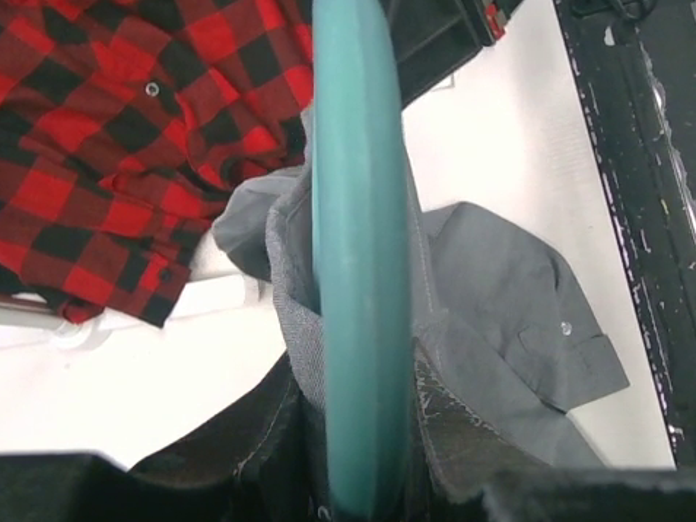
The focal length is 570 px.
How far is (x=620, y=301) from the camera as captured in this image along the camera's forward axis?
0.470m

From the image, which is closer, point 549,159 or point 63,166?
point 549,159

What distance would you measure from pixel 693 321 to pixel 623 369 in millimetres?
71

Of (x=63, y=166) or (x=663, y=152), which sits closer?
(x=663, y=152)

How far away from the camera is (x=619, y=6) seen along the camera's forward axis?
0.491 metres

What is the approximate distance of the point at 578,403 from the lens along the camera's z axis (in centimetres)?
45.9

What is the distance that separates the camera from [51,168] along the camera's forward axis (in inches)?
21.41

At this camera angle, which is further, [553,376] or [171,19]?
[171,19]

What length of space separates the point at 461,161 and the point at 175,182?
0.884ft

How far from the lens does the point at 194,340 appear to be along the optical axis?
0.549 meters

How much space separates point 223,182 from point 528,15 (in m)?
0.325

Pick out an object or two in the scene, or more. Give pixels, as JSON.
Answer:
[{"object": "hanger", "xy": [364, 266]}]

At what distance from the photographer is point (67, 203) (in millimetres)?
539

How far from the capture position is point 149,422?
0.549 metres

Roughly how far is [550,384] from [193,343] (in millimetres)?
327

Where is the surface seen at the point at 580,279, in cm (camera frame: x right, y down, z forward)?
(20.2, 1.6, 48.0)

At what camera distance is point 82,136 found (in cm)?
55.8

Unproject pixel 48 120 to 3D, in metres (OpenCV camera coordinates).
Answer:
(-0.279, -0.132, 0.547)
